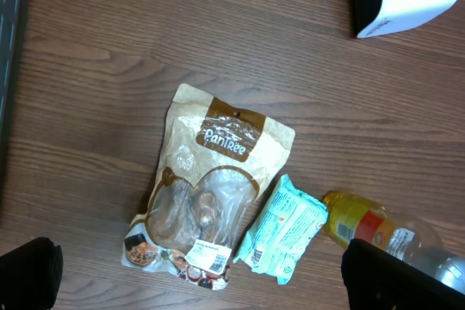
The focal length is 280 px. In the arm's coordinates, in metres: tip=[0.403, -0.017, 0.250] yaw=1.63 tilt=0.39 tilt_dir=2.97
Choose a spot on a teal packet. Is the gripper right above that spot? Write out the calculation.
Teal packet: pixel (289, 222)
Going straight down, the gripper lands at: (174, 169)
Gap right in the image ≈ 0.138 m
Gap up in the image ≈ -0.065 m
Image right, in the arm's axes = (cos(yaw), sin(yaw)) = (cos(1.63), sin(1.63)) = (-0.059, 0.998)
Image up, in the arm's axes = (-sin(yaw), cos(yaw)) = (-0.998, -0.059)
Move = gap right · image right + gap up · image up = 0.138 · (-0.059, 0.998) + (-0.065) · (-0.998, -0.059) = (0.057, 0.142) m
Target = tip + move = (0.403, -0.017) + (0.057, 0.142) = (0.460, 0.125) m
Length of the move = √(0.057² + 0.142²) = 0.153 m
Lined up (within 0.02 m)? 0.153 ≥ 0.02, so no
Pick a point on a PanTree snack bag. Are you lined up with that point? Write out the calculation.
PanTree snack bag: pixel (226, 145)
Going straight down, the gripper lands at: (174, 169)
Gap right in the image ≈ 0.062 m
Gap up in the image ≈ 0.027 m
Image right, in the arm's axes = (cos(yaw), sin(yaw)) = (cos(1.63), sin(1.63)) = (-0.059, 0.998)
Image up, in the arm's axes = (-sin(yaw), cos(yaw)) = (-0.998, -0.059)
Move = gap right · image right + gap up · image up = 0.062 · (-0.059, 0.998) + 0.027 · (-0.998, -0.059) = (-0.031, 0.060) m
Target = tip + move = (0.403, -0.017) + (-0.031, 0.060) = (0.372, 0.043) m
Length of the move = √((-0.031)² + 0.060²) = 0.068 m
Lined up (within 0.02 m)? 0.068 ≥ 0.02, so no
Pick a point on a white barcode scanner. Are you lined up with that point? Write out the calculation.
White barcode scanner: pixel (385, 16)
Going straight down, the gripper lands at: (174, 169)
Gap right in the image ≈ 0.222 m
Gap up in the image ≈ 0.166 m
Image right, in the arm's axes = (cos(yaw), sin(yaw)) = (cos(1.63), sin(1.63)) = (-0.059, 0.998)
Image up, in the arm's axes = (-sin(yaw), cos(yaw)) = (-0.998, -0.059)
Move = gap right · image right + gap up · image up = 0.222 · (-0.059, 0.998) + 0.166 · (-0.998, -0.059) = (-0.179, 0.212) m
Target = tip + move = (0.403, -0.017) + (-0.179, 0.212) = (0.224, 0.195) m
Length of the move = √((-0.179)² + 0.212²) = 0.277 m
Lined up (within 0.02 m)? 0.277 ≥ 0.02, so no
